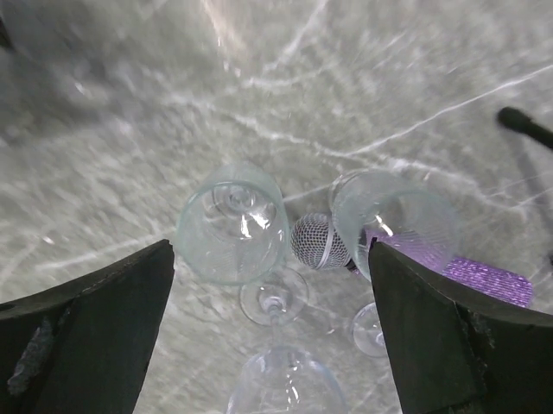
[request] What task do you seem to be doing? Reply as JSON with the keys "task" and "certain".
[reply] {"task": "reaching toward the objects on the surface, possibly to pick one up", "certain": false}
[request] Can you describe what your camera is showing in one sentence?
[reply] My two black gripper fingers are above a grey marble-patterned surface holding several clear stemmed glasses and a microphone with a sparkly purple handle.
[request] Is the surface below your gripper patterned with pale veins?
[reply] Yes, it is.
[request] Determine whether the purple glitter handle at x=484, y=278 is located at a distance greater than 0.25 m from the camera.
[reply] Yes.
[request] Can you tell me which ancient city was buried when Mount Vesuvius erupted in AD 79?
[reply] Pompeii
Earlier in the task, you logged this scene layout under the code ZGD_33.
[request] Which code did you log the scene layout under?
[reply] ZGD_33
